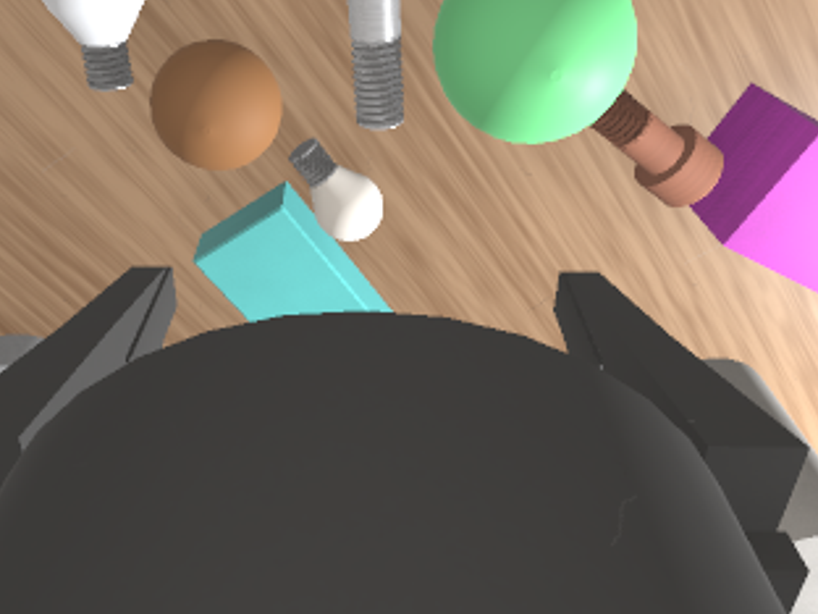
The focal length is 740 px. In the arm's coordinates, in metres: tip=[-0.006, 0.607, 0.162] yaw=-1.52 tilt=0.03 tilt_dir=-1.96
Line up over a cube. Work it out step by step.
Cube: pixel (798, 192)
Going straight down, the gripper lands at: (356, 78)
Error right in the image ≈ 0.132 m
Error up in the image ≈ -0.021 m
Image right, in the arm's axes = (cos(yaw), sin(yaw)) = (cos(-1.52), sin(-1.52)) = (0.051, -0.999)
Image up, in the arm's axes = (-sin(yaw), cos(yaw)) = (0.999, 0.051)
Move = error right * image right + error up * image up = 0.132 * (0.051, -0.999) + (-0.021) * (0.999, 0.051) = (-0.014, -0.133) m
Goal = tip + move = (-0.006, 0.607) + (-0.014, -0.133) = (-0.020, 0.474) m
Length of the move = sqrt((-0.014)^2 + (-0.133)^2) = 0.134 m
Lined up to begin with (within 0.02 m)? 0.134 >= 0.02, so no
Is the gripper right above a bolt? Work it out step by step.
Bolt: pixel (373, 6)
Going straight down, the gripper lands at: (356, 78)
Error right in the image ≈ 0.004 m
Error up in the image ≈ 0.029 m
Image right, in the arm's axes = (cos(yaw), sin(yaw)) = (cos(-1.52), sin(-1.52)) = (0.051, -0.999)
Image up, in the arm's axes = (-sin(yaw), cos(yaw)) = (0.999, 0.051)
Move = error right * image right + error up * image up = 0.004 * (0.051, -0.999) + 0.029 * (0.999, 0.051) = (0.029, -0.003) m
Goal = tip + move = (-0.006, 0.607) + (0.029, -0.003) = (0.023, 0.604) m
Length of the move = sqrt(0.029^2 + (-0.003)^2) = 0.029 m
Lined up (within 0.02 m)? 0.029 >= 0.02, so no
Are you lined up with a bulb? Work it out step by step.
Bulb: pixel (339, 192)
Going straight down, the gripper lands at: (356, 78)
Error right in the image ≈ -0.006 m
Error up in the image ≈ -0.032 m
Image right, in the arm's axes = (cos(yaw), sin(yaw)) = (cos(-1.52), sin(-1.52)) = (0.051, -0.999)
Image up, in the arm's axes = (-sin(yaw), cos(yaw)) = (0.999, 0.051)
Move = error right * image right + error up * image up = -0.006 * (0.051, -0.999) + (-0.032) * (0.999, 0.051) = (-0.032, 0.004) m
Goal = tip + move = (-0.006, 0.607) + (-0.032, 0.004) = (-0.038, 0.611) m
Length of the move = sqrt((-0.032)^2 + 0.004^2) = 0.032 m
Lined up (within 0.02 m)? 0.032 >= 0.02, so no
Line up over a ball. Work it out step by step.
Ball: pixel (216, 106)
Going straight down, the gripper lands at: (356, 78)
Error right in the image ≈ -0.040 m
Error up in the image ≈ 0.005 m, after correcting for the viewing angle (in raw pixels, the point is below the landing spot)
Image right, in the arm's axes = (cos(yaw), sin(yaw)) = (cos(-1.52), sin(-1.52)) = (0.051, -0.999)
Image up, in the arm's axes = (-sin(yaw), cos(yaw)) = (0.999, 0.051)
Move = error right * image right + error up * image up = -0.040 * (0.051, -0.999) + 0.005 * (0.999, 0.051) = (0.003, 0.040) m
Goal = tip + move = (-0.006, 0.607) + (0.003, 0.040) = (-0.003, 0.647) m
Length of the move = sqrt(0.003^2 + 0.040^2) = 0.040 m
Lined up to begin with (within 0.02 m)? 0.040 >= 0.02, so no
